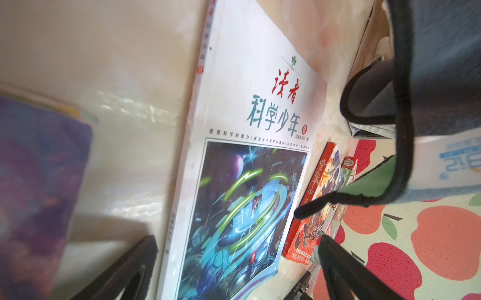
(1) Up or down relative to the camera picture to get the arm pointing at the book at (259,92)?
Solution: Shift up.
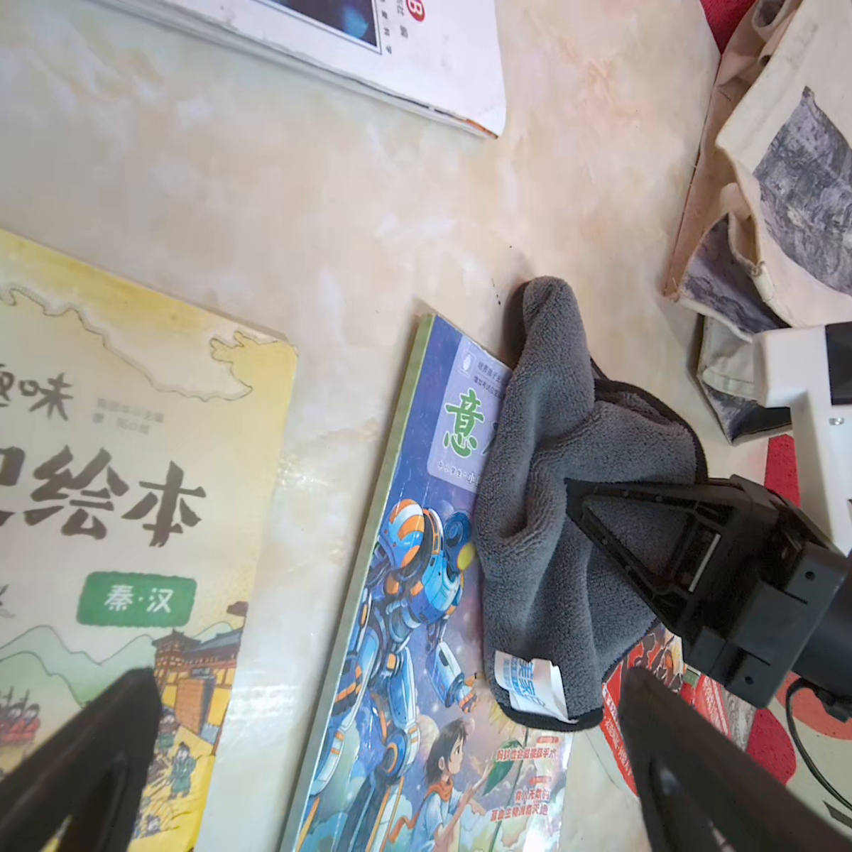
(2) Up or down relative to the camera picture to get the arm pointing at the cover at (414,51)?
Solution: Shift up.
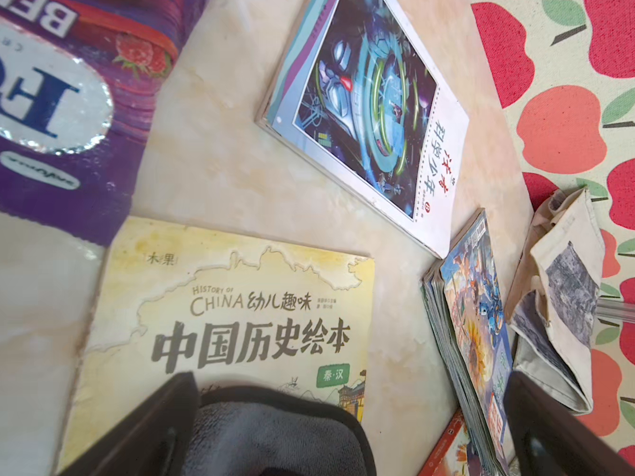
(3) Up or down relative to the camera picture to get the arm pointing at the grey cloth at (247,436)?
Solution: Shift down.
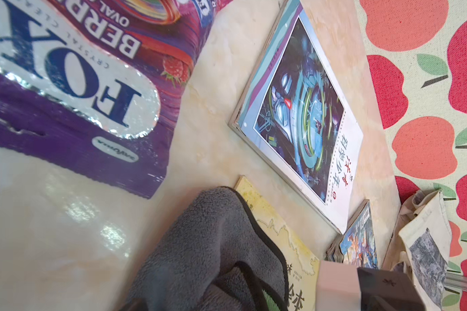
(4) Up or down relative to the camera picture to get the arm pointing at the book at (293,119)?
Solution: Shift up.
